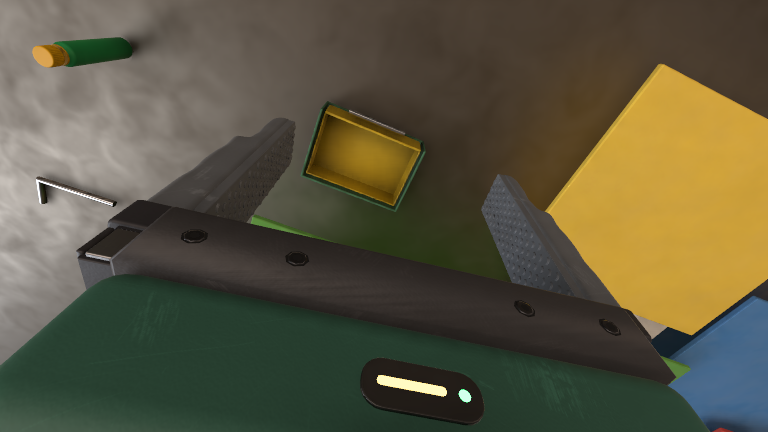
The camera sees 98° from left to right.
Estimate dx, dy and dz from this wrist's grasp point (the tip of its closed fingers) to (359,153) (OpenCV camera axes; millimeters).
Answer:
(-37, -54, 248)

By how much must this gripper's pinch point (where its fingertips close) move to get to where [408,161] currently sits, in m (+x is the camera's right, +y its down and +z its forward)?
(0.026, -0.045, 0.251)

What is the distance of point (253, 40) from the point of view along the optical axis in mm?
375

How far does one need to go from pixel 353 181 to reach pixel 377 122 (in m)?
0.090

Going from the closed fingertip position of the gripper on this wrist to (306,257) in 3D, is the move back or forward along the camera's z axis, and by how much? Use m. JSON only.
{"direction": "back", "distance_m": 0.114}

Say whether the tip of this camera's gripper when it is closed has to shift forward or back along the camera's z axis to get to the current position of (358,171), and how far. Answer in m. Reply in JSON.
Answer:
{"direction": "forward", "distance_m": 0.261}

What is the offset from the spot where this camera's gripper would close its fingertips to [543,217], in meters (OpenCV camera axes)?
(0.064, 0.027, -0.038)

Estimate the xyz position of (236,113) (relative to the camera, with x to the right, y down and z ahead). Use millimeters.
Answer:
(-185, -128, 418)

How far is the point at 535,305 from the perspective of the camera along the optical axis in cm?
7.5

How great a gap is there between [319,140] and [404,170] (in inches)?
4.55

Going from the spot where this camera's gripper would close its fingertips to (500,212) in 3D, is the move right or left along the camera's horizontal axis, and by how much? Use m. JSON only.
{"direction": "right", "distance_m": 0.053}

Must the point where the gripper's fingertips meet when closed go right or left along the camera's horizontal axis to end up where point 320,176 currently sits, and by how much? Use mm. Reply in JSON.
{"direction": "left", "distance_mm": 85}

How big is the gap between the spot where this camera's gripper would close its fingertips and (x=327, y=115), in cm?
24.8

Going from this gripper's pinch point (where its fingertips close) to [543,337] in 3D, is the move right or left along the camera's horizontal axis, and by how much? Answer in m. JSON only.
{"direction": "right", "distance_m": 0.027}

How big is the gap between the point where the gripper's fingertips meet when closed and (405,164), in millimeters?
258

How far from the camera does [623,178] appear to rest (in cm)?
38.3

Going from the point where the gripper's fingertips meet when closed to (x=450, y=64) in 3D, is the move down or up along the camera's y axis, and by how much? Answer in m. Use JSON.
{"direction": "up", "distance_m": 0.146}

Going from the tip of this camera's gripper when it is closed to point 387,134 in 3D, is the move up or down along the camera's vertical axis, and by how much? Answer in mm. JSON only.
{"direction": "up", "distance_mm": 70}

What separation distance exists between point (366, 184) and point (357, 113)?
101mm

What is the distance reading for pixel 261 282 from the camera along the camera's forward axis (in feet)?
0.201
